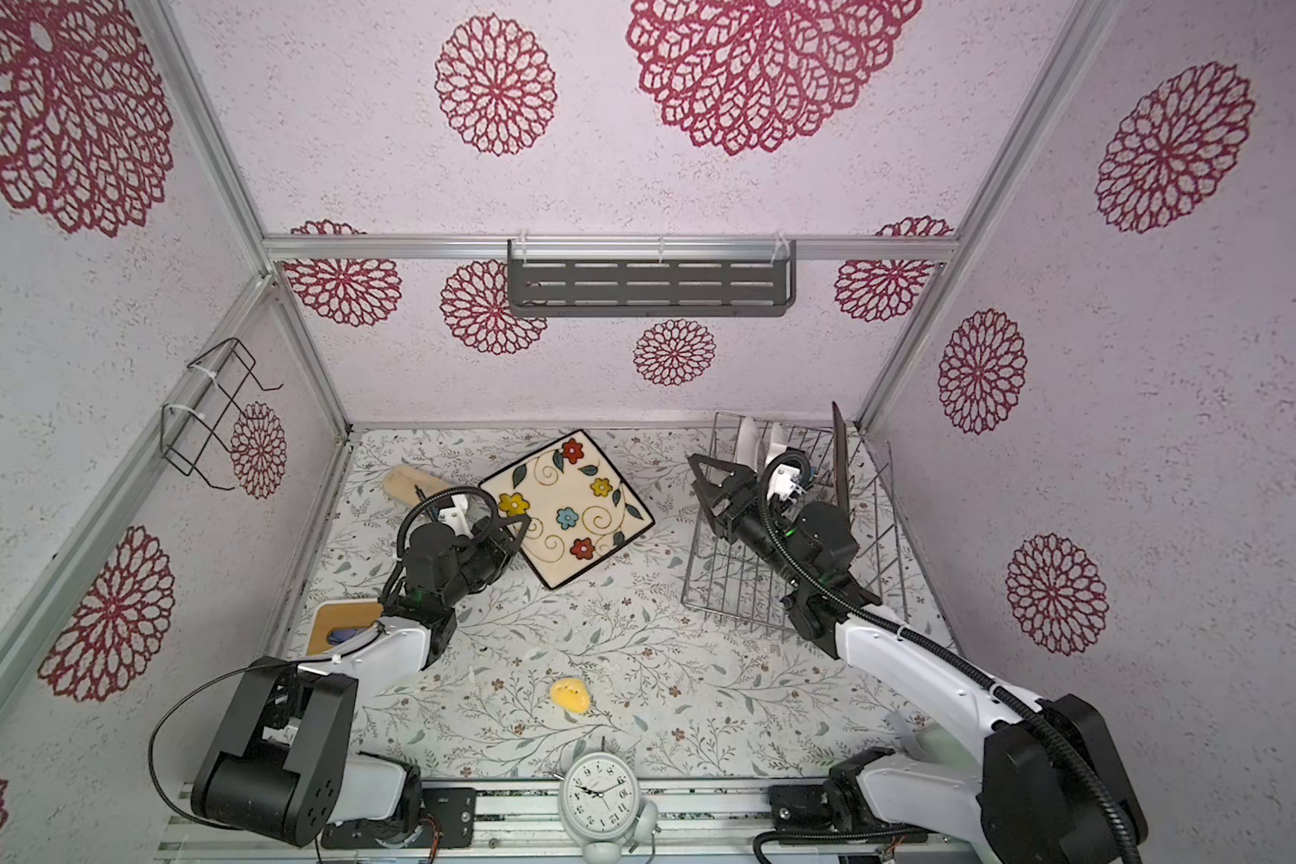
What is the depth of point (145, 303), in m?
0.711
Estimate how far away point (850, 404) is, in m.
1.237
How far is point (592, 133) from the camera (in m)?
0.819
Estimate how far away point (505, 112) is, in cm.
80.1
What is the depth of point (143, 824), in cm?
71.7
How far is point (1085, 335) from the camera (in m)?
0.737
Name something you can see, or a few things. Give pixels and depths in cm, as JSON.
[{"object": "yellow small piece", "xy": [570, 692], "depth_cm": 84.3}, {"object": "white alarm clock", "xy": [600, 801], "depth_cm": 73.4}]
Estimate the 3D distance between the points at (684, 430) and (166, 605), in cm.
97.1
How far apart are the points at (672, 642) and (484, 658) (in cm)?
31.0
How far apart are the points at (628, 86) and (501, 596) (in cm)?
81.4
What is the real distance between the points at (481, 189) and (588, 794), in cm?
91.0
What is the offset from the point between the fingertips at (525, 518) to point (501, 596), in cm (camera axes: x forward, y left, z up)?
11.1, 5.3, -14.6
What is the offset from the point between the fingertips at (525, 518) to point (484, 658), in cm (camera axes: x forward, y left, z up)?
3.9, 7.1, -23.2
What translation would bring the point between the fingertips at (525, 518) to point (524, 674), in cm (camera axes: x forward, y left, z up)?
2.4, 0.5, -25.2
